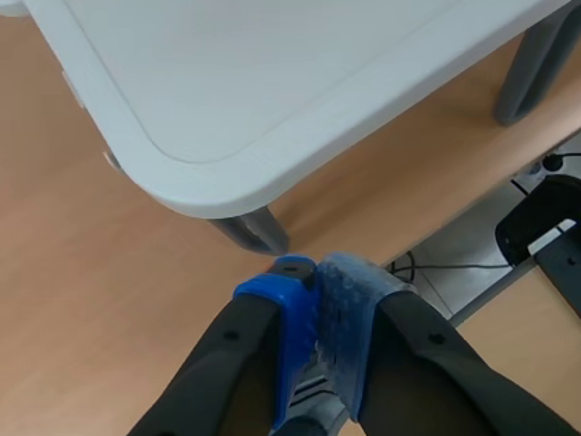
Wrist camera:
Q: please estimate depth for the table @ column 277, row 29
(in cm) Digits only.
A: 29.9
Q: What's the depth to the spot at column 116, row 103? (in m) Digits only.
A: 0.298
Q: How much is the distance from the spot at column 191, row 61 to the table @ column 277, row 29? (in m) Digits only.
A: 0.049
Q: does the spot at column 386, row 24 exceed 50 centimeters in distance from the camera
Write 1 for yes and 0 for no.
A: 0
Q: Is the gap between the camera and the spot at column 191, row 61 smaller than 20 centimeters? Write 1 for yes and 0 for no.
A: 0
